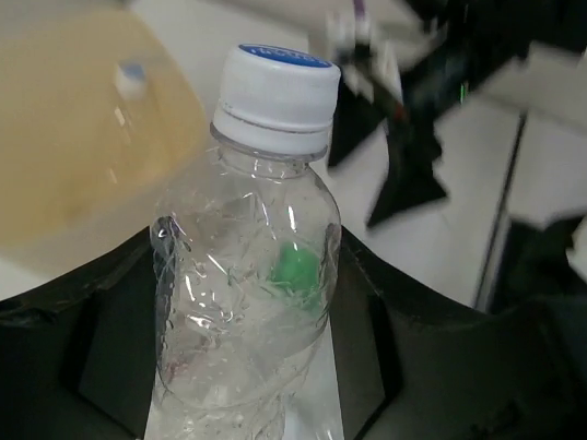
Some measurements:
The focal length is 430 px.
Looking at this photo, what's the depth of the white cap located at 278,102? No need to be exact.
0.10 metres.

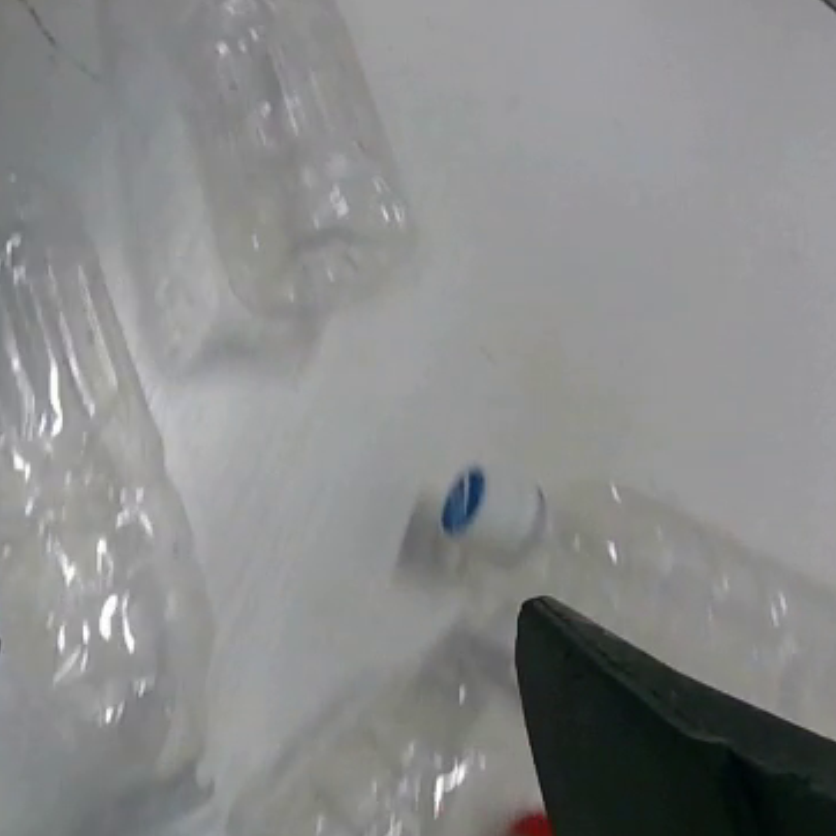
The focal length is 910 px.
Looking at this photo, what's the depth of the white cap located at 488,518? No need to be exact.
0.31 metres.

